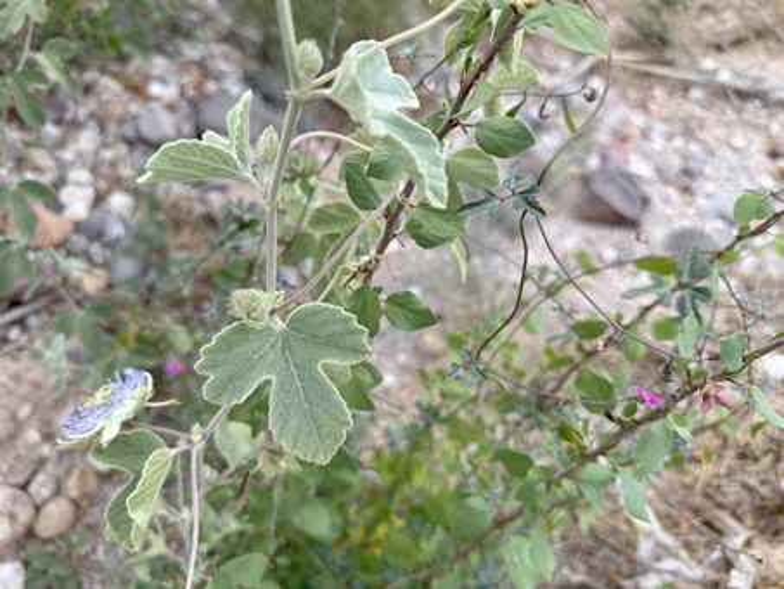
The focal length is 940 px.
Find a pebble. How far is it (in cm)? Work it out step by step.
Location: (613, 196)
Edge pixels: (591, 172), (637, 224)
Span in the image = √((637 − 591)² + (224 − 172)²) = 69 px
True span ≈ 6.8 cm
Distance = focal length × true span ÷ span in the image = 940 × 6.8 ÷ 69 = 92.6 cm
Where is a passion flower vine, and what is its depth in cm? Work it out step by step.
Location: (108, 409)
Edge pixels: (61, 444), (151, 376)
Span in the image = √((151 − 61)² + (444 − 376)²) = 113 px
True span ≈ 3.8 cm
Distance = focal length × true span ÷ span in the image = 940 × 3.8 ÷ 113 = 31.6 cm
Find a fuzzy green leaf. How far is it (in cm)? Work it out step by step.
Location: (289, 375)
Edge pixels: (212, 342), (350, 414)
Span in the image = √((350 − 212)² + (414 − 342)²) = 156 px
True span ≈ 5.0 cm
Distance = focal length × true span ÷ span in the image = 940 × 5.0 ÷ 156 = 30.1 cm
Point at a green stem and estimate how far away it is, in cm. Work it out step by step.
Location: (336, 255)
Edge pixels: (276, 312), (393, 193)
Span in the image = √((393 − 276)² + (312 − 193)²) = 167 px
True span ≈ 5.8 cm
Distance = focal length × true span ÷ span in the image = 940 × 5.8 ÷ 167 = 32.6 cm
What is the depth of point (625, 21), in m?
1.12
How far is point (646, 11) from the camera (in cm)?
113.0
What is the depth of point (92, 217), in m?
0.78
